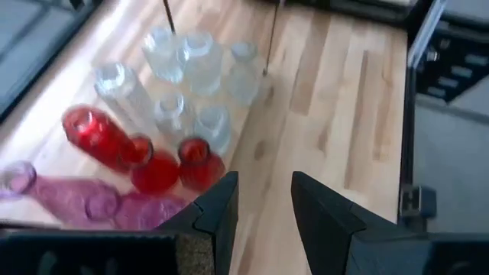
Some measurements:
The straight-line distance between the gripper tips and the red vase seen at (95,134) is 0.253 metres.
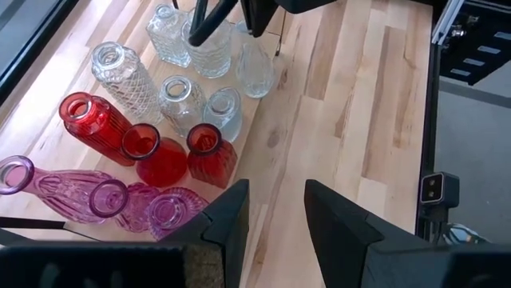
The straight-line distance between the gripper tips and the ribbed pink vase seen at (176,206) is 0.161 metres.
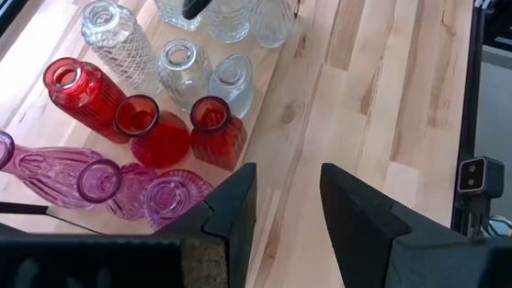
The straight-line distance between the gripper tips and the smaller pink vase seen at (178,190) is 0.161 metres.
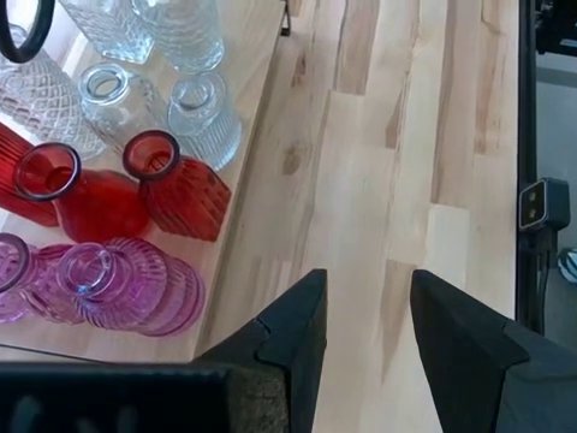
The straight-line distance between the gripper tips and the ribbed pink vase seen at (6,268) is 0.237 metres.
